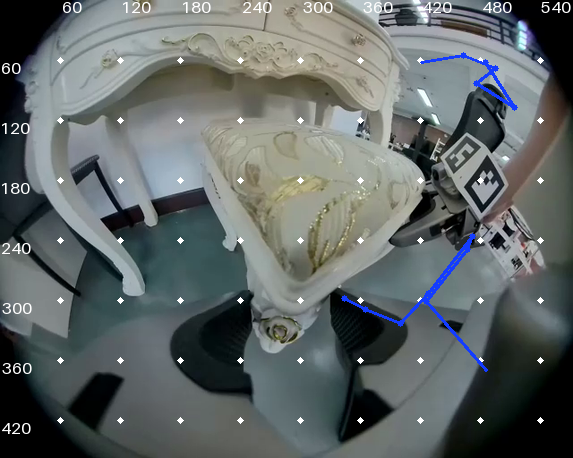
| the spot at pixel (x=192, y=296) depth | 36.0 centimeters |
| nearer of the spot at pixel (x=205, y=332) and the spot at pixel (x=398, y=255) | The spot at pixel (x=205, y=332) |
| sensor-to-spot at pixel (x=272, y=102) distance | 50.6 centimeters |
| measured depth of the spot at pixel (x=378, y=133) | 36.8 centimeters |
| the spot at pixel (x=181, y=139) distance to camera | 43.7 centimeters |
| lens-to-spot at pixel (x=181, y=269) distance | 41.3 centimeters |
